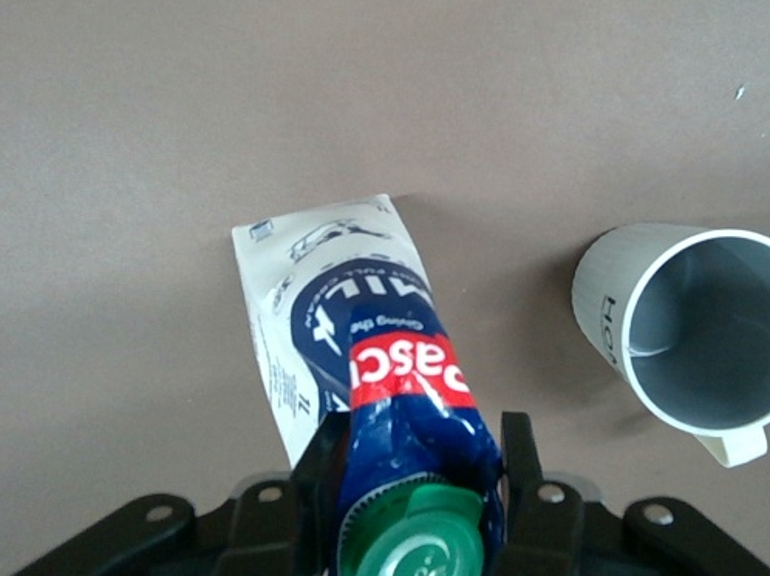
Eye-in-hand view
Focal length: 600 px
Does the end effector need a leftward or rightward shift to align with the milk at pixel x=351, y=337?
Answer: Left
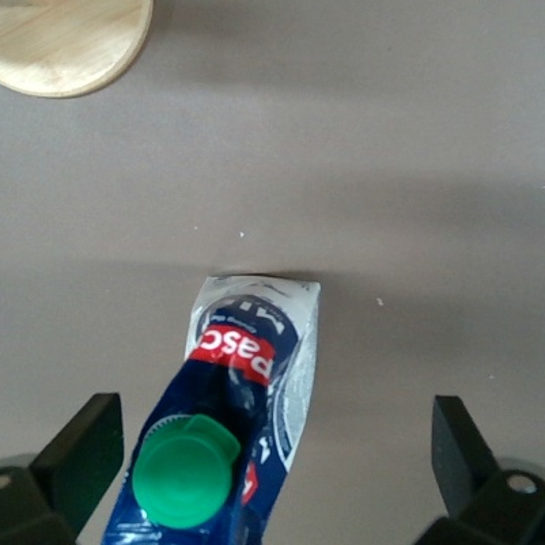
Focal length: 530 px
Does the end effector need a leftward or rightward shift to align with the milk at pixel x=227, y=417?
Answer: Left
